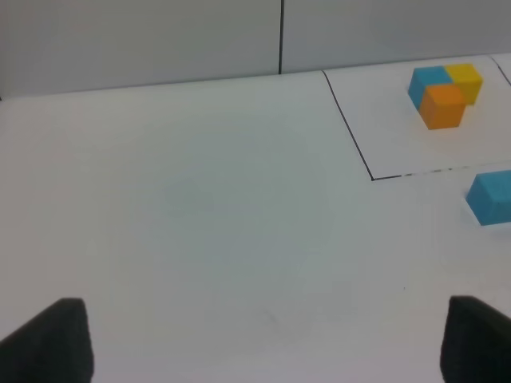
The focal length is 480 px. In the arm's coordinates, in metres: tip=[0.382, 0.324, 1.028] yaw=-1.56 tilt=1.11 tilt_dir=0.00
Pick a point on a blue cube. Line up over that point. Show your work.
Blue cube: at (491, 197)
Going straight down, the gripper lands: below the image
Offset right in the image: about 0.234 m
Offset up in the image: about 0.256 m
Image right, in the arm's axes = (cos(yaw), sin(yaw)) = (cos(-1.56), sin(-1.56)) = (0.011, -1.000)
Image up, in the arm's axes = (-sin(yaw), cos(yaw)) = (1.000, 0.011)
Move = offset right * image right + offset up * image up = 0.234 * (0.011, -1.000) + 0.256 * (1.000, 0.011) = (0.259, -0.231) m
New position = tip + move = (0.382, 0.324) + (0.259, -0.231) = (0.641, 0.093) m
Length of the move = sqrt(0.259^2 + (-0.231)^2) = 0.347 m
Lined up before moving (within 0.02 m)? 0.347 >= 0.02, so no
